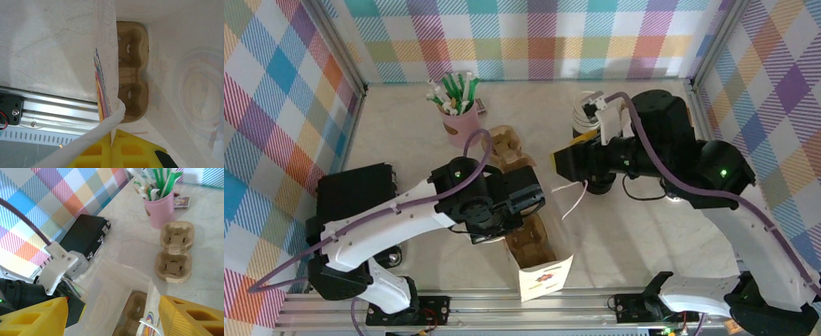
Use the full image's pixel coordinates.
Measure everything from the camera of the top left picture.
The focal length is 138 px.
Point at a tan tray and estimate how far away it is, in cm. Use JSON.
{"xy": [131, 80], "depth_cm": 31.5}
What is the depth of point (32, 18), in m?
0.276
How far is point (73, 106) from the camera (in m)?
0.336
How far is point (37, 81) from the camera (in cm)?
30.8
